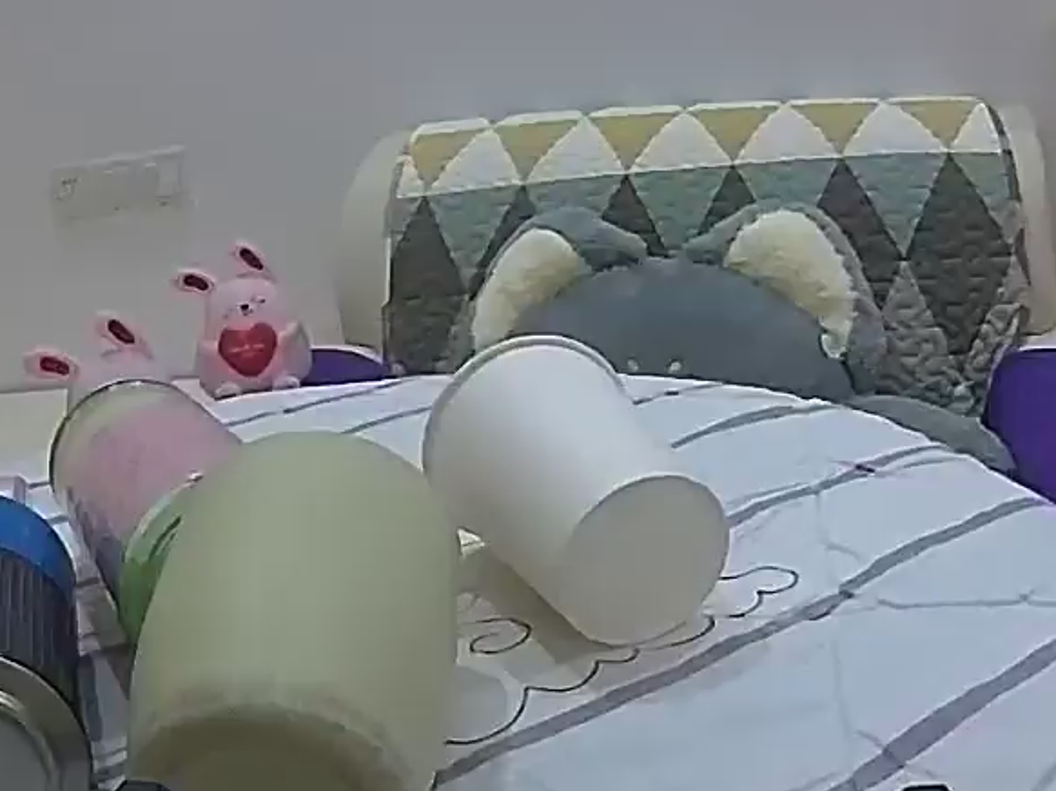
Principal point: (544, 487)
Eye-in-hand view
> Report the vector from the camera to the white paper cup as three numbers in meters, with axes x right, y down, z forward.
[0.004, -0.016, 0.309]
